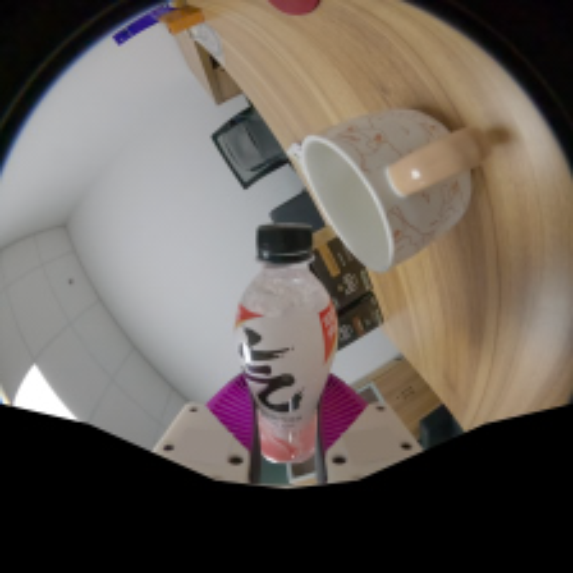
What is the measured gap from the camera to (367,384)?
209.7 cm

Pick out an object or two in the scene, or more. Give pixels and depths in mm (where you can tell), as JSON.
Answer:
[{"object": "light tiled floor", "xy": [54, 305]}, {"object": "white mug", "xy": [367, 185], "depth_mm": 75}, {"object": "black box", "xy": [249, 147], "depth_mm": 956}, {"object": "clear plastic bottle", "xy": [282, 333]}, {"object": "round wooden table", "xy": [410, 65]}]

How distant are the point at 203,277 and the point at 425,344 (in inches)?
64.40

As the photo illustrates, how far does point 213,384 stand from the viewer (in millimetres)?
2069

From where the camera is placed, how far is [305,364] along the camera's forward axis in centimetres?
9.6

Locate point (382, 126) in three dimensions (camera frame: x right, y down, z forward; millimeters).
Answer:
(44, -74, 77)

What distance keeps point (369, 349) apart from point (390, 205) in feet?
7.510

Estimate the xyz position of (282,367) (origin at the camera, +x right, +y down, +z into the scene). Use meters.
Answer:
(-0.002, 0.036, 0.094)

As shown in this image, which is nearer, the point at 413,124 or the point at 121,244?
the point at 413,124

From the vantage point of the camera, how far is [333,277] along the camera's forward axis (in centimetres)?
44.1

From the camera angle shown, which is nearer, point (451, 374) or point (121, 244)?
point (451, 374)

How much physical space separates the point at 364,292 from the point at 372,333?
69.69 inches

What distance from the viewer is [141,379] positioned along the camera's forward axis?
5.439 feet

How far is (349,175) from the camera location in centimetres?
14.4

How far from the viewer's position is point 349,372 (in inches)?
86.27

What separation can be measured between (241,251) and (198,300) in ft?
1.799

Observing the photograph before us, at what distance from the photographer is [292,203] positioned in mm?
1279

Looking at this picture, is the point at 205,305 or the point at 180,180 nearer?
the point at 180,180
